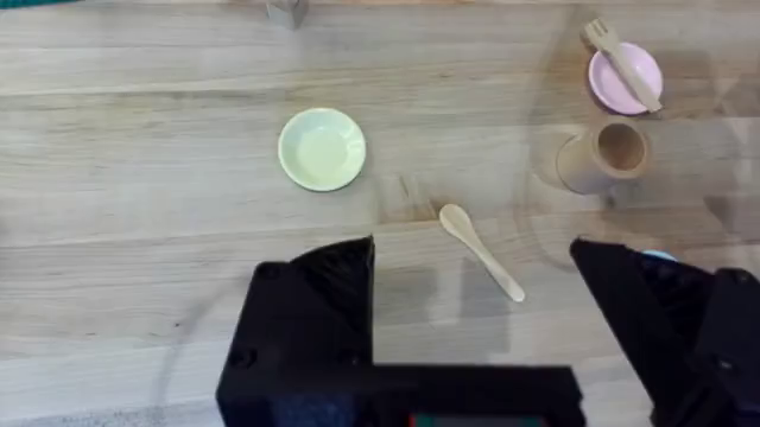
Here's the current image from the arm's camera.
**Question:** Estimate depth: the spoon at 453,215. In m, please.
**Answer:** roughly 0.404 m

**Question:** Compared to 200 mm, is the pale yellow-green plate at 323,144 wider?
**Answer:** no

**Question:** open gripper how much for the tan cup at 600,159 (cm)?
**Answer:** roughly 5.3 cm

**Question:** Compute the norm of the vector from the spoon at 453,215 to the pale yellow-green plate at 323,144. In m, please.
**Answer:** roughly 0.138 m

